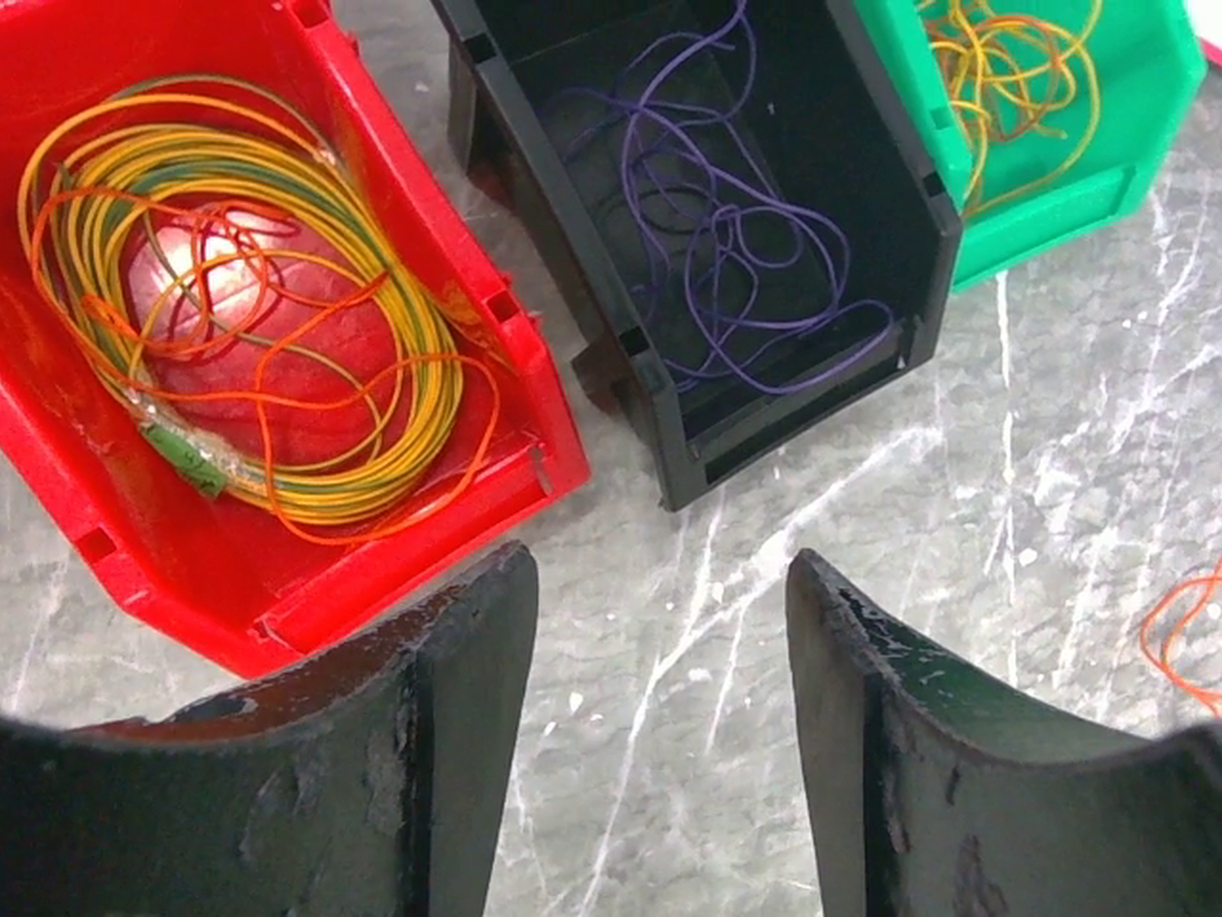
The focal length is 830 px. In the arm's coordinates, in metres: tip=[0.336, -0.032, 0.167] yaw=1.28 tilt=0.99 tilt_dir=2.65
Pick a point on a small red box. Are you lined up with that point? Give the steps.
Small red box: pixel (0, 65)
Spot straight below the gripper: (544, 540)
Gap right in the picture ≈ -0.145 m
Gap up in the picture ≈ 0.116 m
Picture right, in the arm's axes = (cos(yaw), sin(yaw)) = (cos(1.28), sin(1.28)) = (0.287, 0.958)
Picture up, in the arm's axes = (-sin(yaw), cos(yaw)) = (-0.958, 0.287)
Move = gap right × picture right + gap up × picture up = -0.145 × (0.287, 0.958) + 0.116 × (-0.958, 0.287) = (-0.153, -0.106) m
Goal = tip + move = (0.336, -0.032) + (-0.153, -0.106) = (0.183, -0.138) m
Distance to move = √((-0.153)² + (-0.106)²) = 0.186 m
Lined up (within 0.02 m)? 0.186 ≥ 0.02, so no
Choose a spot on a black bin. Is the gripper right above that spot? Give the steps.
Black bin: pixel (827, 138)
Spot straight below the gripper: (544, 540)
Gap right in the picture ≈ 0.085 m
Gap up in the picture ≈ 0.140 m
Picture right, in the arm's axes = (cos(yaw), sin(yaw)) = (cos(1.28), sin(1.28)) = (0.287, 0.958)
Picture up, in the arm's axes = (-sin(yaw), cos(yaw)) = (-0.958, 0.287)
Move = gap right × picture right + gap up × picture up = 0.085 × (0.287, 0.958) + 0.140 × (-0.958, 0.287) = (-0.110, 0.122) m
Goal = tip + move = (0.336, -0.032) + (-0.110, 0.122) = (0.226, 0.090) m
Distance to move = √((-0.110)² + 0.122²) = 0.164 m
Lined up (within 0.02 m)? 0.164 ≥ 0.02, so no
